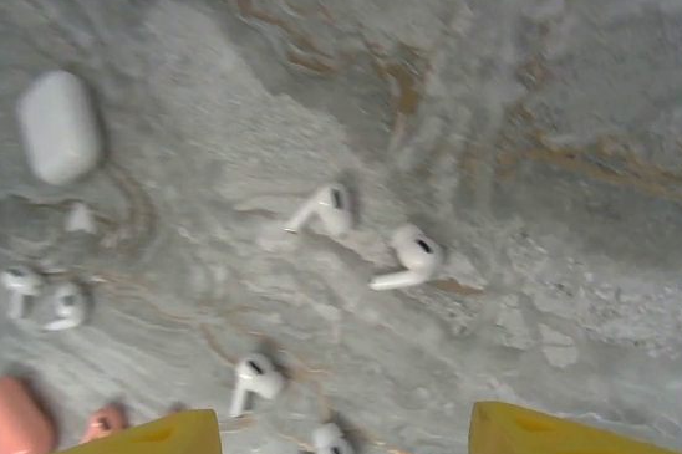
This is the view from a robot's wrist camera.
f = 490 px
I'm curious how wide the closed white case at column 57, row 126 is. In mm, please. About 49 mm across.
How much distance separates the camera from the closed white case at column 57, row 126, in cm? About 25.9 cm.
